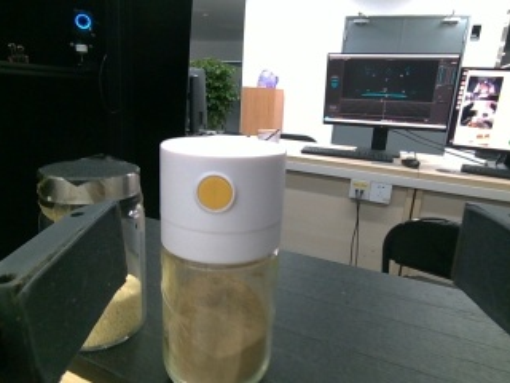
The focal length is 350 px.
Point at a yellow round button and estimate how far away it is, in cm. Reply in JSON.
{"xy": [214, 190], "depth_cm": 14.0}
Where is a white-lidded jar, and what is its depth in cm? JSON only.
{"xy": [222, 171], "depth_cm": 13.8}
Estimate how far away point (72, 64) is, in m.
1.403
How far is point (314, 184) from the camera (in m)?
1.559
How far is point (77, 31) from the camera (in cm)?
138.4
